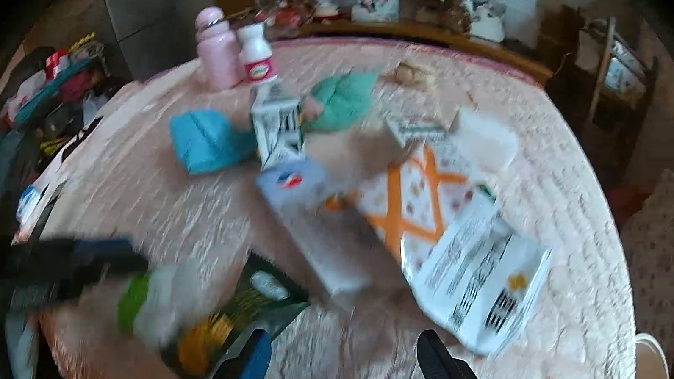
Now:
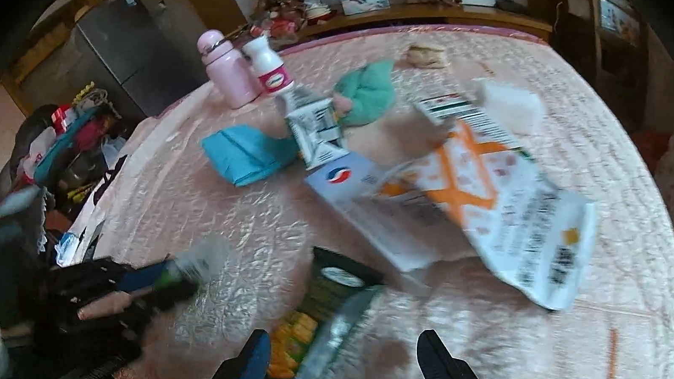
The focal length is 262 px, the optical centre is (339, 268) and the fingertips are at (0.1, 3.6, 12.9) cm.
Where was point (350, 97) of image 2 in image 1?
[323, 102]
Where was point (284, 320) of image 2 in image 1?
[206, 322]
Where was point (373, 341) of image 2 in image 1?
[292, 356]
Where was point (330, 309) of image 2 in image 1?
[251, 316]
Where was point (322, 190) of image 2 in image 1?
[270, 193]
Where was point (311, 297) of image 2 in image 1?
[235, 301]
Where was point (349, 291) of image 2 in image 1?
[273, 304]
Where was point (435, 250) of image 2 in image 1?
[368, 276]
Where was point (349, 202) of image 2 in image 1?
[294, 210]
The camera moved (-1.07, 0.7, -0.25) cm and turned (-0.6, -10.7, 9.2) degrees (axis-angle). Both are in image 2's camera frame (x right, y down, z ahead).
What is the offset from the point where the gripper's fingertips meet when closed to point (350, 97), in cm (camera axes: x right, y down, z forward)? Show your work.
In image 1: (323, 102)
Lens distortion: too large to triangulate
Depth ~ 20.0 cm
Right of the camera ~ 0.9 cm
Down from the camera ~ -15.5 cm
From the fingertips = (right, down, depth) - fingertips = (0.9, -15.5, 20.0) - (0.1, 3.6, 12.9) = (0.8, -19.1, 7.1) cm
Would the fingertips close on that exact spot? no
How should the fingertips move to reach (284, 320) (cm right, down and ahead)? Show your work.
In image 1: (206, 322)
Lens distortion: too large to triangulate
Depth ~ 13.3 cm
Right of the camera = (x - centre x) * depth / focal length = (284 - 339) * 13.3 / 262 = -2.8 cm
Down from the camera = (y - centre y) * depth / focal length = (320 - 268) * 13.3 / 262 = 2.6 cm
From the fingertips = (right, down, depth) - fingertips = (-2.8, 2.6, 13.3) - (0.1, 3.6, 12.9) = (-2.9, -1.0, 0.4) cm
Would the fingertips close on that exact spot? maybe
